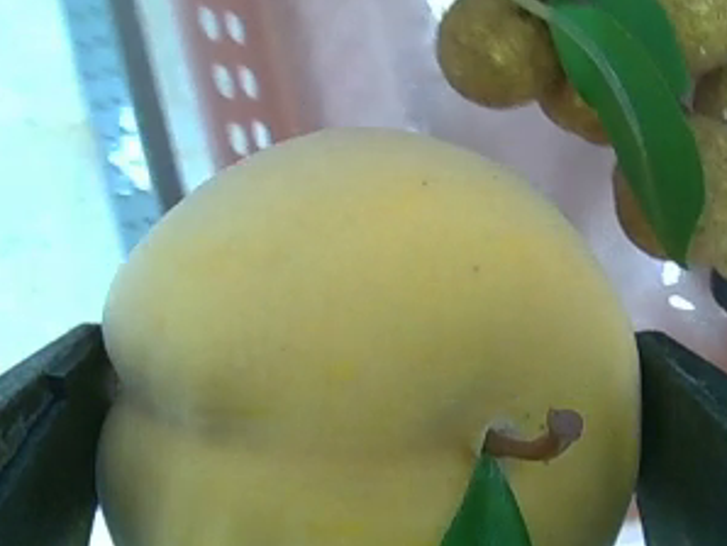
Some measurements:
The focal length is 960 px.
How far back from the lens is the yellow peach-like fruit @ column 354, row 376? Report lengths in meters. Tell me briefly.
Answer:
Approximately 0.105 m.
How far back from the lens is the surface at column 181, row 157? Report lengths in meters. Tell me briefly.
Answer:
Approximately 0.209 m.
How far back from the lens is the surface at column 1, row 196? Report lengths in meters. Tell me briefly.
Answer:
Approximately 0.297 m.
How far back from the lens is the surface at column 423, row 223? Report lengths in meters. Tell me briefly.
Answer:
Approximately 0.111 m.
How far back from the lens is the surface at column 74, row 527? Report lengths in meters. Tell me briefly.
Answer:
Approximately 0.131 m.
